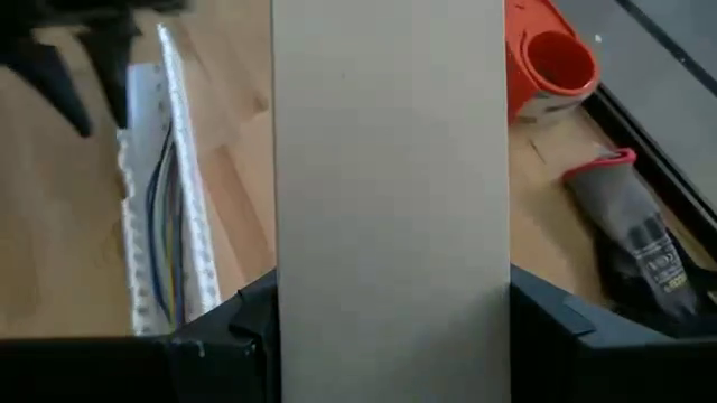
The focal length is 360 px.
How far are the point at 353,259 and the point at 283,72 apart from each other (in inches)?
1.56

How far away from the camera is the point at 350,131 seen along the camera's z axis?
72mm

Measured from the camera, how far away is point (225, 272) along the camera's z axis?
303mm

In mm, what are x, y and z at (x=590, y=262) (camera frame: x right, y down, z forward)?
(217, 56, 336)

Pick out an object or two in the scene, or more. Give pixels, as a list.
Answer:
- dark cables [168, 258]

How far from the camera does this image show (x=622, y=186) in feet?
1.048

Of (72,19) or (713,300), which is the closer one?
(72,19)

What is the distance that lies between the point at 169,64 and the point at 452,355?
0.395 meters

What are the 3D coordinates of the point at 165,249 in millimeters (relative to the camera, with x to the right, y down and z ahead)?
(-164, 39, 305)

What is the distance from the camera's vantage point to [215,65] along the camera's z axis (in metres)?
0.380

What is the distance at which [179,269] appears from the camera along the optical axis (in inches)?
11.83

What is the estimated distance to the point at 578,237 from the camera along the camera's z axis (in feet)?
1.130

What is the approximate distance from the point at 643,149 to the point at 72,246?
54.3 centimetres

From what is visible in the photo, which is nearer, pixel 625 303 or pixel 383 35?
pixel 383 35

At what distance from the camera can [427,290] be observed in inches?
2.79

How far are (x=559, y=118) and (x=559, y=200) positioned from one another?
0.091 m

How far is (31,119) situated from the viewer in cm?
33.8

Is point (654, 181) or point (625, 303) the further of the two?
point (654, 181)
